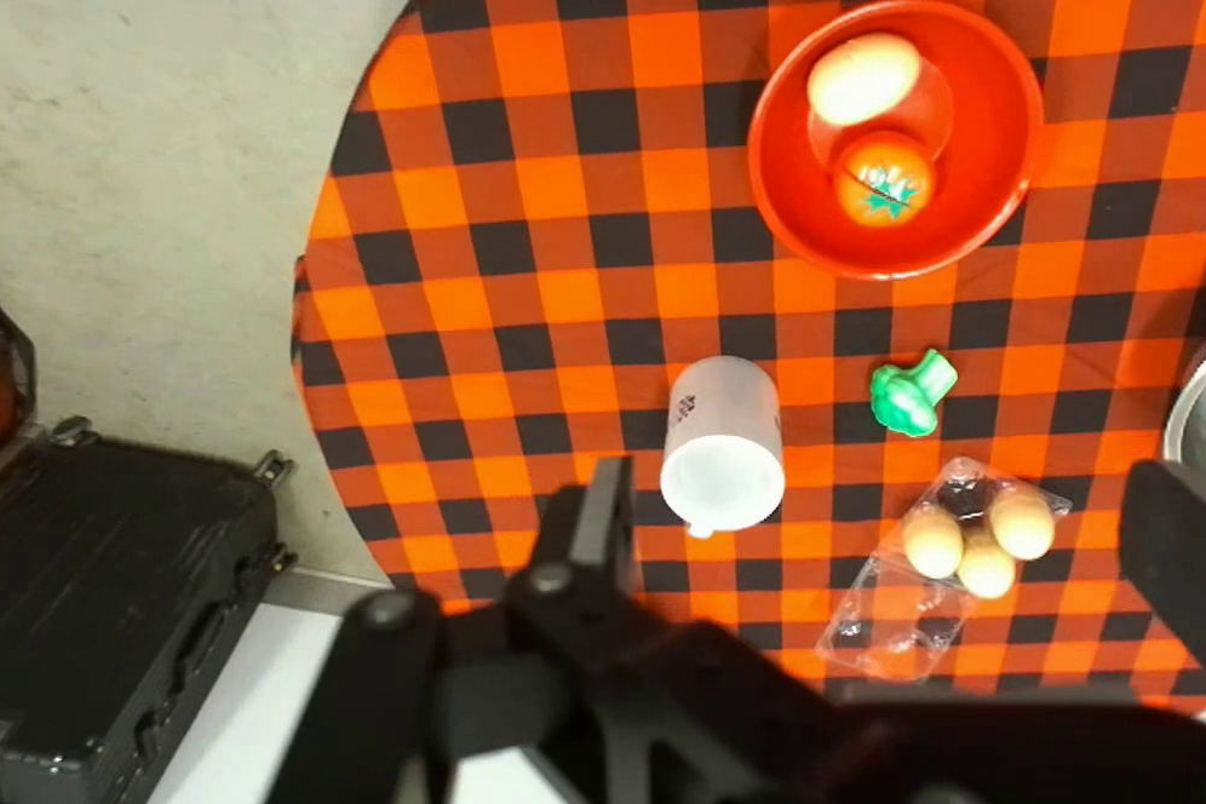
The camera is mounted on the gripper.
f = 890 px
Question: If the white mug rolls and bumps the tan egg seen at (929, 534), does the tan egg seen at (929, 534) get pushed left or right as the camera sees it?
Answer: right

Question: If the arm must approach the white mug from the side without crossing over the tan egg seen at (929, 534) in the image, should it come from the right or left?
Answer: left

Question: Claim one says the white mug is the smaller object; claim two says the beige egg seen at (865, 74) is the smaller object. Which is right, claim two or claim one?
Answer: claim two

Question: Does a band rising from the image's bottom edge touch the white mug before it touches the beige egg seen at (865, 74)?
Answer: yes

